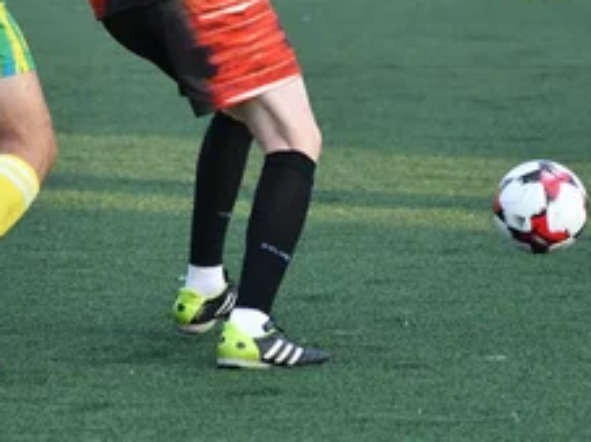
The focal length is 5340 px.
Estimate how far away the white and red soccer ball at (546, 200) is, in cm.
1486.1
